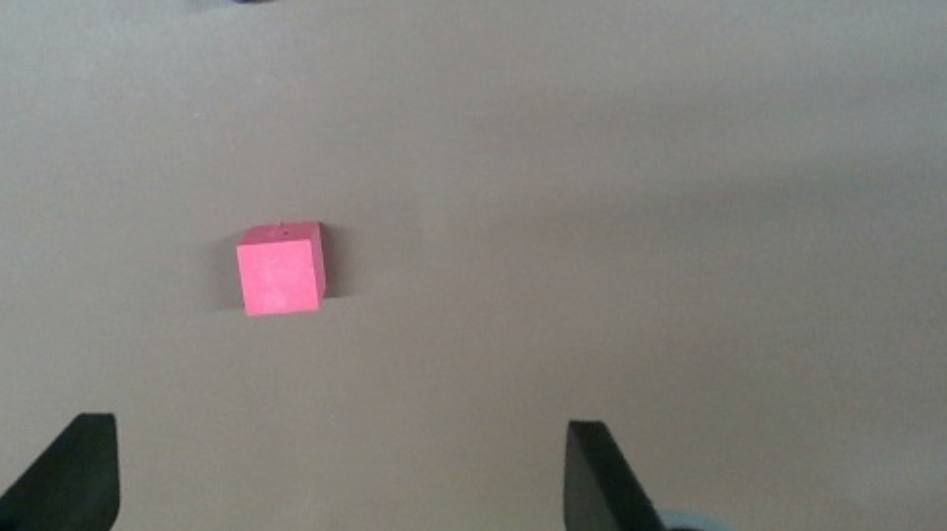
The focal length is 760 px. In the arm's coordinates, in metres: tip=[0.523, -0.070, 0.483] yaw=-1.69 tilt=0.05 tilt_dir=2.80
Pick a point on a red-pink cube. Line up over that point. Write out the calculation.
Red-pink cube: pixel (277, 255)
Going straight down, the gripper lands at: (385, 172)
Offset right in the picture: about -0.086 m
Offset up in the picture: about -0.059 m
Picture right, in the arm's axes = (cos(yaw), sin(yaw)) = (cos(-1.69), sin(-1.69)) = (-0.119, -0.993)
Picture up, in the arm's axes = (-sin(yaw), cos(yaw)) = (0.993, -0.119)
Move = offset right * picture right + offset up * picture up = -0.086 * (-0.119, -0.993) + (-0.059) * (0.993, -0.119) = (-0.048, 0.092) m
New position = tip + move = (0.523, -0.070) + (-0.048, 0.092) = (0.475, 0.022) m
Distance to move = sqrt((-0.048)^2 + 0.092^2) = 0.104 m
Lined up before the move (within 0.02 m)? 0.104 >= 0.02, so no
